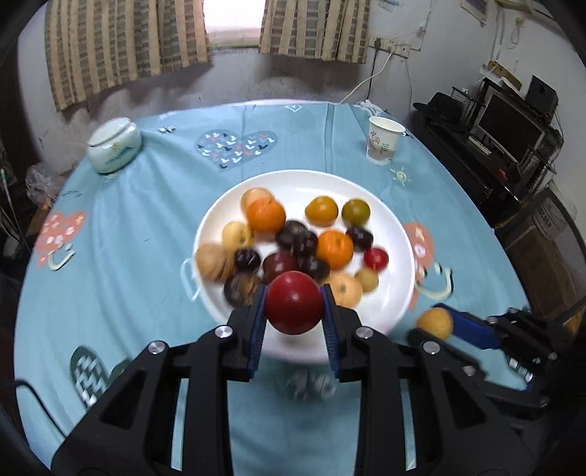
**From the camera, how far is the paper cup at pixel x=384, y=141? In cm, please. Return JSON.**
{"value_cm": 37.0}

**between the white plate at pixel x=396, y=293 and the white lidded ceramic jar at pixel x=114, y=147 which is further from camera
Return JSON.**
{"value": "white lidded ceramic jar"}

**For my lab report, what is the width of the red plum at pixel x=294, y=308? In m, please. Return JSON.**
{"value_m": 0.029}

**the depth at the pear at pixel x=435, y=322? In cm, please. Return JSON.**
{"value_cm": 11.1}

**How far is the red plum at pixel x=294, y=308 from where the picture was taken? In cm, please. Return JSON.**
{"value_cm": 10.0}

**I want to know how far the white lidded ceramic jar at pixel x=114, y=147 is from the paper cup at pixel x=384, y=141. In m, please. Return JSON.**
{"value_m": 0.528}

